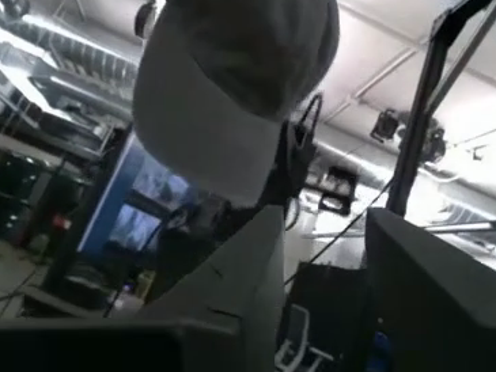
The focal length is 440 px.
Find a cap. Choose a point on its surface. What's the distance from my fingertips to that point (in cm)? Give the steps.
Where the fingertips would meet: at (319, 220), depth ≈ 11.0 cm
Cap: at (242, 42), depth ≈ 33.4 cm
Ahead = object depth − fingertip depth = 33.4 − 11.0 = 22.4 cm
Right of the fingertips ≈ -3.7 cm
Down from the fingertips ≈ -9.5 cm
Total distance = √(ahead² + right² + down²) = √(22.4² + (-3.7)² + (-9.5)²) = 24.6 cm
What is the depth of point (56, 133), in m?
5.89
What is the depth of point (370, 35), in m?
3.58
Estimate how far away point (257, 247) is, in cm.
8.2
